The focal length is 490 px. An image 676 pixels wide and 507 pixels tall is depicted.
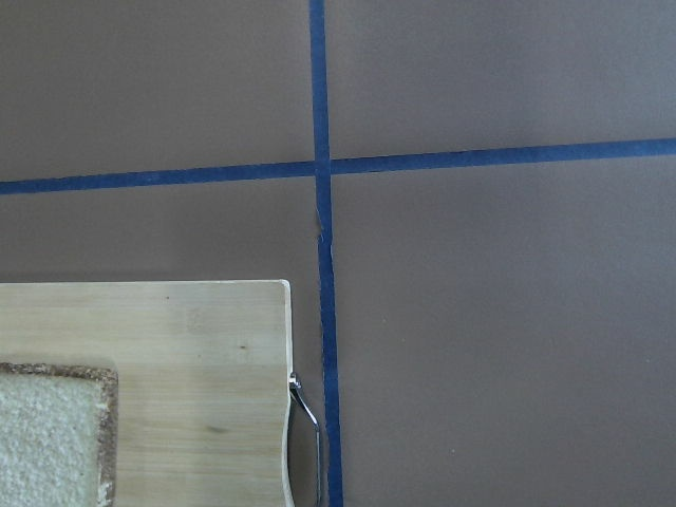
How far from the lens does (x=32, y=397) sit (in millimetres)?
340

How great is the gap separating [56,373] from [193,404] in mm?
100

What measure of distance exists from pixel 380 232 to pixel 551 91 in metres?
0.143

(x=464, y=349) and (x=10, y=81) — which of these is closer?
(x=464, y=349)

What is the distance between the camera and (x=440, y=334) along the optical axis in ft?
1.064

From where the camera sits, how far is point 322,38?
33.2cm

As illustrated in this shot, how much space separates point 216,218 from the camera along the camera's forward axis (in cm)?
34.1

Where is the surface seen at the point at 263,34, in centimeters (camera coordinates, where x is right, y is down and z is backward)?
(-5.2, -15.0, -33.7)

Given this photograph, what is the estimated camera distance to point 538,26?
1.038ft

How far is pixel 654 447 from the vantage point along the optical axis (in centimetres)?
31.0

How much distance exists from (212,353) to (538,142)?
256 millimetres

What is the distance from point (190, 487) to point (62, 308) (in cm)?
15.1

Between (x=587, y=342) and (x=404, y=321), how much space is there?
118 millimetres

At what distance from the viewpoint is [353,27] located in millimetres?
330

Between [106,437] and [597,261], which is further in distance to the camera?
[106,437]

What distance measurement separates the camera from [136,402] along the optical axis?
334mm

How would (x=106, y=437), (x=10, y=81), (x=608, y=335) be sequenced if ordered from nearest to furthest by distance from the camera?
(x=608, y=335), (x=106, y=437), (x=10, y=81)

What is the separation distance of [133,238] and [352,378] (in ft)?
0.600

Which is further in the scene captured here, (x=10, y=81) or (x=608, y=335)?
(x=10, y=81)

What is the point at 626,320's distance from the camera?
0.311 metres

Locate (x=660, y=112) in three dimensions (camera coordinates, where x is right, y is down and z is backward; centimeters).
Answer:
(20.4, -8.8, -30.9)

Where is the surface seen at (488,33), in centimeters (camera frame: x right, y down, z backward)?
(9.8, -14.3, -32.0)

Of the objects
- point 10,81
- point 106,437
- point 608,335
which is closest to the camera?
point 608,335
